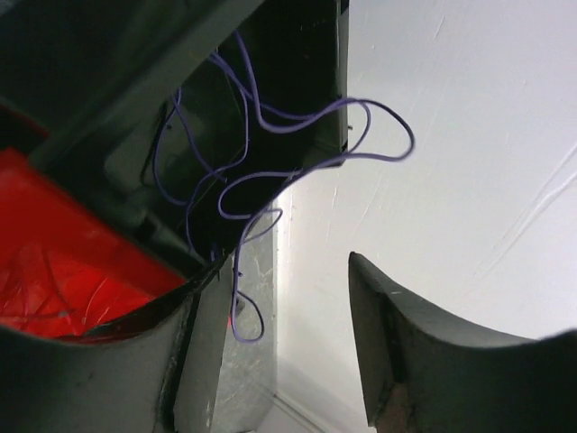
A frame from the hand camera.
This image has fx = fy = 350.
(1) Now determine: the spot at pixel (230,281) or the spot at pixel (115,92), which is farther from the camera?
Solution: the spot at pixel (230,281)
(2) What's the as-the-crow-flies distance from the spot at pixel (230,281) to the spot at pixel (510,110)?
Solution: 19.4 cm
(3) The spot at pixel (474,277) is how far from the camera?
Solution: 31.1 cm
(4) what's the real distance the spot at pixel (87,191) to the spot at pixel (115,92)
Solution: 2.2 cm
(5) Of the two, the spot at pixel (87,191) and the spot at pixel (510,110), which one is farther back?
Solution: the spot at pixel (510,110)
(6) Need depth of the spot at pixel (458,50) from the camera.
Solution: 20.6 cm
